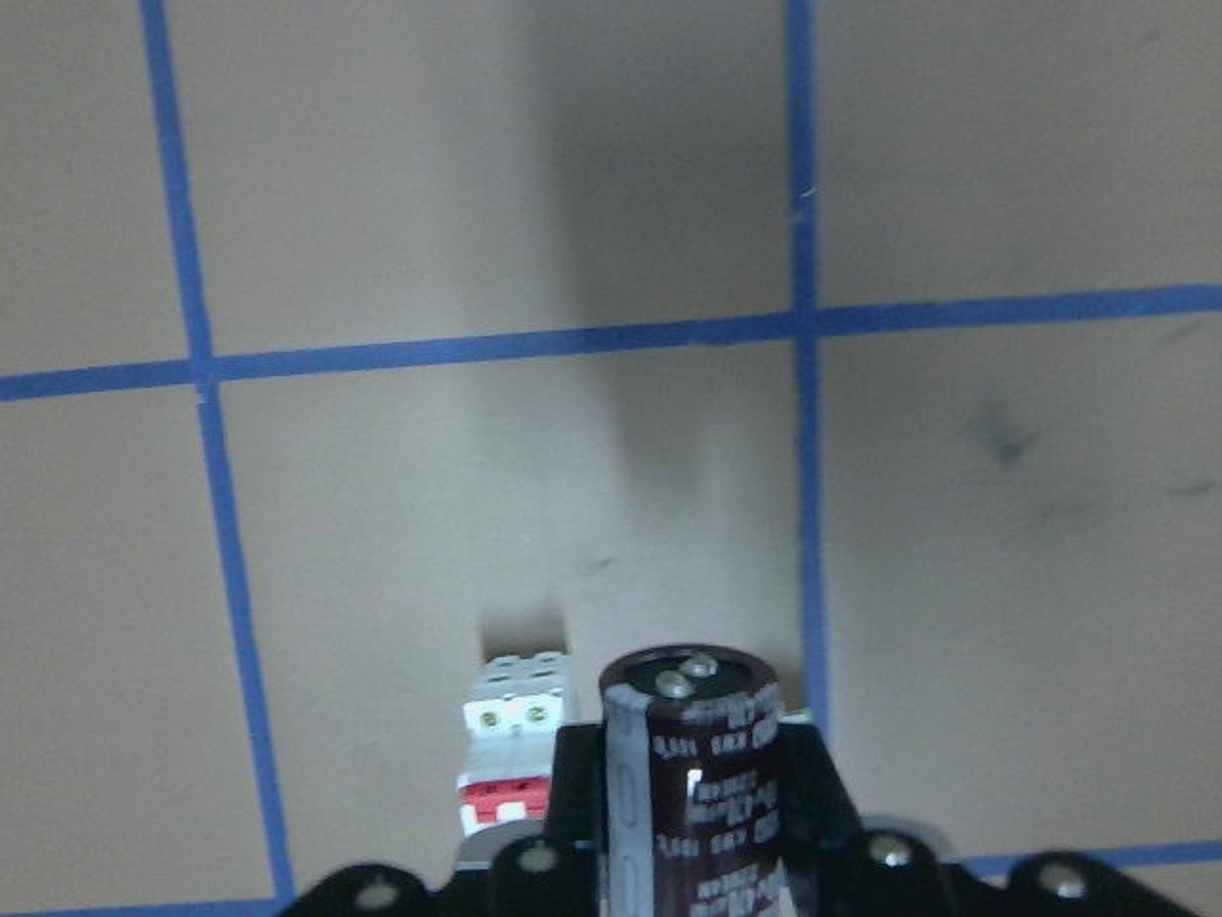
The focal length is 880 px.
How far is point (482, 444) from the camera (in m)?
0.354
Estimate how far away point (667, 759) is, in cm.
13.4
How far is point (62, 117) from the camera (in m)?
0.335
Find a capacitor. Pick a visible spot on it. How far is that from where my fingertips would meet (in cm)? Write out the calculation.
Where the fingertips would meet: pixel (684, 779), depth ≈ 16.0 cm
Capacitor: pixel (690, 707), depth ≈ 13.4 cm
Ahead = object depth - fingertip depth = 13.4 - 16.0 = -2.6 cm
Right of the fingertips ≈ -0.1 cm
Down from the fingertips ≈ -2.0 cm
Total distance = √(ahead² + right² + down²) = √((-2.6)² + (-0.1)² + (-2.0)²) = 3.3 cm
